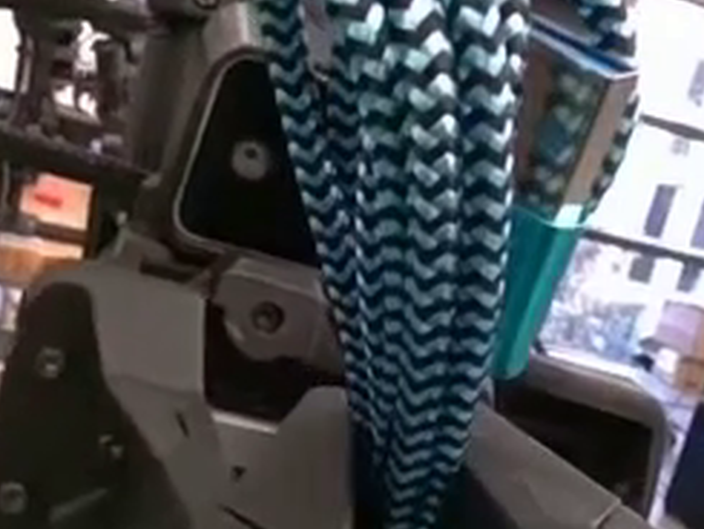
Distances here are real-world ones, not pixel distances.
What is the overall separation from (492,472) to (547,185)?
0.03 metres

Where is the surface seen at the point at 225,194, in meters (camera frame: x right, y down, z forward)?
(-0.026, -0.014, 0.192)

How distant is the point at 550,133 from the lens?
9.5cm

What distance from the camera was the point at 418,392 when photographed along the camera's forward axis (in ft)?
0.27

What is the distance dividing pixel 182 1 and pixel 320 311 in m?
0.10

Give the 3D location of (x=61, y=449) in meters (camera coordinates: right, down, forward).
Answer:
(-0.049, 0.031, 0.155)

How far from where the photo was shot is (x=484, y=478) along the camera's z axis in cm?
8.1

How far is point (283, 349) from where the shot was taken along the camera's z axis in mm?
184

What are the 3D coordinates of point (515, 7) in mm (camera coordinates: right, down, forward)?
(13, -21, 77)

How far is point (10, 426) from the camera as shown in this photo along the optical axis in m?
0.15

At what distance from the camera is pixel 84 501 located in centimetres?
15.0

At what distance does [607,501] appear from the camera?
0.08 metres

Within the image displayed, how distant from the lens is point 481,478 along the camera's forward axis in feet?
0.27

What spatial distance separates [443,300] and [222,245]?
4.61 inches

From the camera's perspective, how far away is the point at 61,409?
6.08 inches
